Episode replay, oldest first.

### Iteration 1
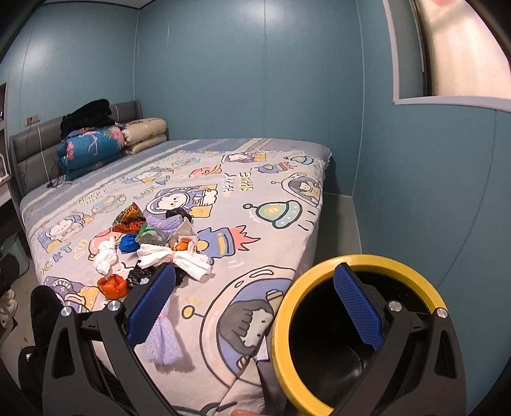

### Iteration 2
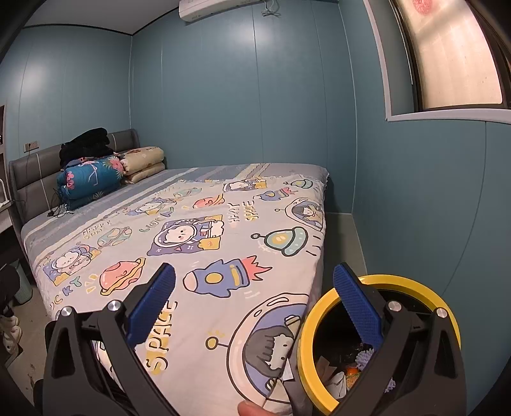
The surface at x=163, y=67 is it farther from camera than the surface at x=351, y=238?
Yep.

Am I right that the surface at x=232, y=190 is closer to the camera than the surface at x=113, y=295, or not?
Nope.

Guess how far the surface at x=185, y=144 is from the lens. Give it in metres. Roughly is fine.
About 2.0 m.

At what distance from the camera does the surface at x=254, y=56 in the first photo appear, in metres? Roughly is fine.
About 1.4 m.

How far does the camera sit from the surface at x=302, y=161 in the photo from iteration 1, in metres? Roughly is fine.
About 1.0 m.

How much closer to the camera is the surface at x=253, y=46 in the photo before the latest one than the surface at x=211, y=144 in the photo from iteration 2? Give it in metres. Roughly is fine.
0.6 m.

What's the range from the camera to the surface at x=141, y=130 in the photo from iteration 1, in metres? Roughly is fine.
About 1.6 m.

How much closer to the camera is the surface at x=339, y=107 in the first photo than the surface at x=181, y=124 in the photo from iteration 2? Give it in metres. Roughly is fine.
0.6 m.

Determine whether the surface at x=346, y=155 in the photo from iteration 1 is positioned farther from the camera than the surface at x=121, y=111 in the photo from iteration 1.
Nope.

